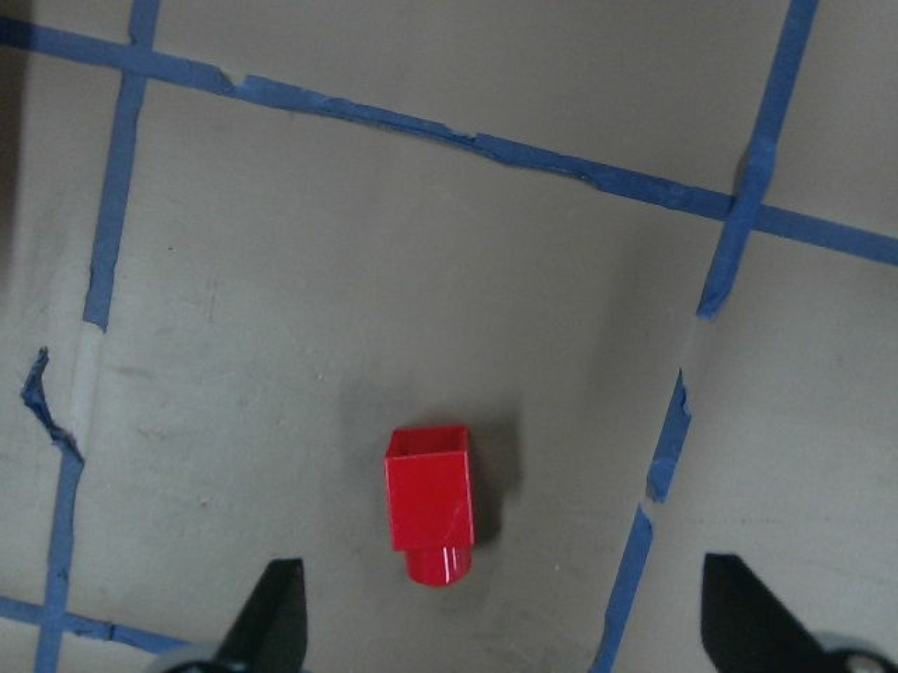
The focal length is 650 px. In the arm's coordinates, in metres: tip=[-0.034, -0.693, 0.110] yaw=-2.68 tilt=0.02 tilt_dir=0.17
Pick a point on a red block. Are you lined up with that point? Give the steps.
Red block: pixel (425, 463)
Going straight down, the gripper lands at: (486, 449)
Error right in the picture ≈ -0.023 m
Error up in the picture ≈ 0.004 m
Picture right, in the arm's axes = (cos(yaw), sin(yaw)) = (cos(-2.68), sin(-2.68)) = (-0.895, -0.445)
Picture up, in the arm's axes = (-sin(yaw), cos(yaw)) = (0.445, -0.895)
Move = error right × picture right + error up × picture up = -0.023 × (-0.895, -0.445) + 0.004 × (0.445, -0.895) = (0.022, 0.007) m
Target = tip + move = (-0.034, -0.693) + (0.022, 0.007) = (-0.012, -0.686) m
Length of the move = √(0.022² + 0.007²) = 0.023 m
Lined up (within 0.02 m)? 0.023 ≥ 0.02, so no
